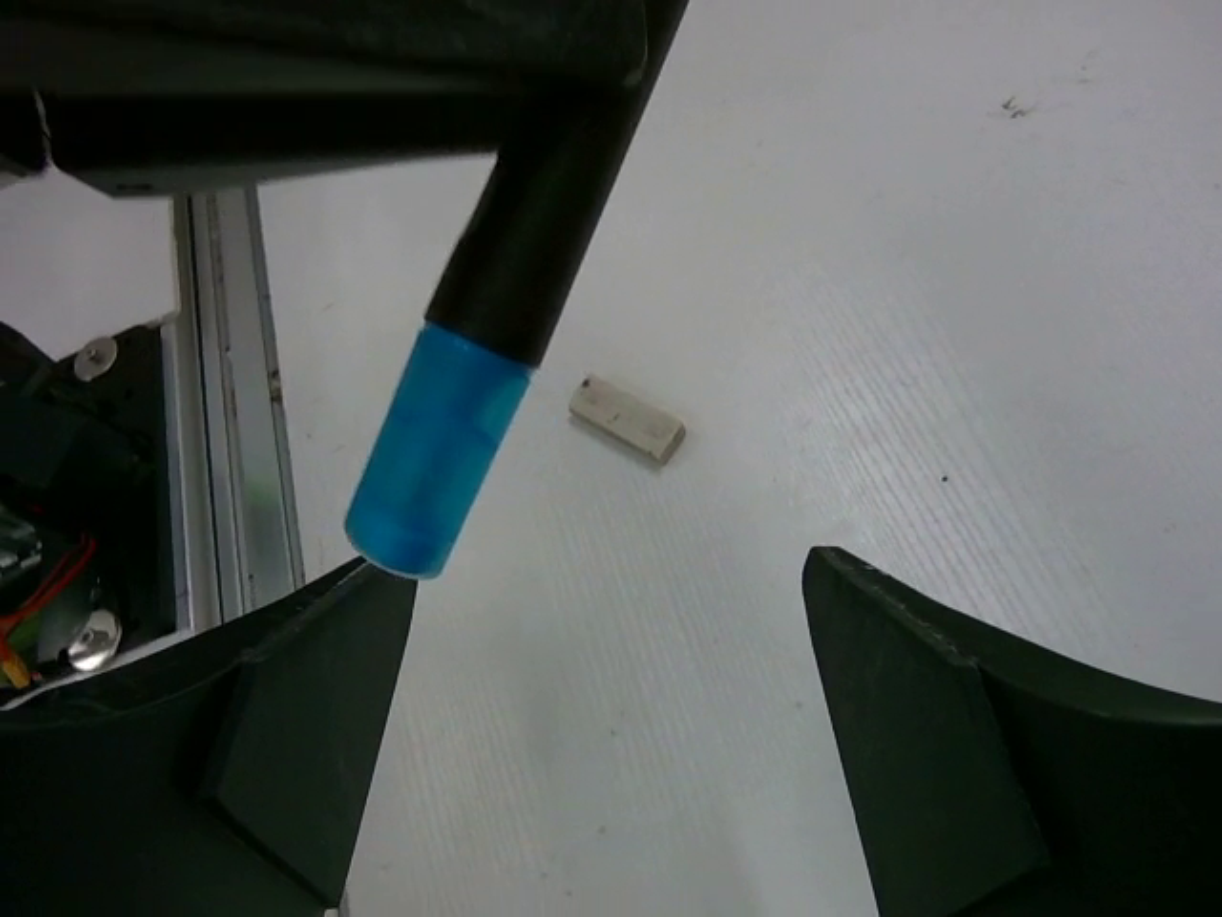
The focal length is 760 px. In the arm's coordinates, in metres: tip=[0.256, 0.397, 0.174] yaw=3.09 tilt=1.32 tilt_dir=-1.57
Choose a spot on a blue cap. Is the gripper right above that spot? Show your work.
Blue cap: at (461, 392)
Going straight down, the gripper lands at: (604, 560)
Gap right in the image ≈ -0.005 m
Gap up in the image ≈ 0.003 m
Image right, in the arm's axes = (cos(yaw), sin(yaw)) = (cos(3.09), sin(3.09)) = (-0.999, 0.052)
Image up, in the arm's axes = (-sin(yaw), cos(yaw)) = (-0.052, -0.999)
Move = gap right · image right + gap up · image up = -0.005 · (-0.999, 0.052) + 0.003 · (-0.052, -0.999) = (0.005, -0.003) m
New position = tip + move = (0.256, 0.397) + (0.005, -0.003) = (0.261, 0.394) m
Length of the move = √(0.005² + (-0.003)²) = 0.006 m
Lined up (within 0.02 m)? 0.006 < 0.02, so yes
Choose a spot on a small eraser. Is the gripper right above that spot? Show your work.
Small eraser: at (604, 405)
Going straight down, the gripper lands at: (604, 560)
Gap right in the image ≈ -0.034 m
Gap up in the image ≈ 0.126 m
Image right, in the arm's axes = (cos(yaw), sin(yaw)) = (cos(3.09), sin(3.09)) = (-0.999, 0.052)
Image up, in the arm's axes = (-sin(yaw), cos(yaw)) = (-0.052, -0.999)
Move = gap right · image right + gap up · image up = -0.034 · (-0.999, 0.052) + 0.126 · (-0.052, -0.999) = (0.027, -0.128) m
New position = tip + move = (0.256, 0.397) + (0.027, -0.128) = (0.283, 0.269) m
Length of the move = √(0.027² + (-0.128)²) = 0.131 m
Lined up (within 0.02 m)? 0.131 ≥ 0.02, so no
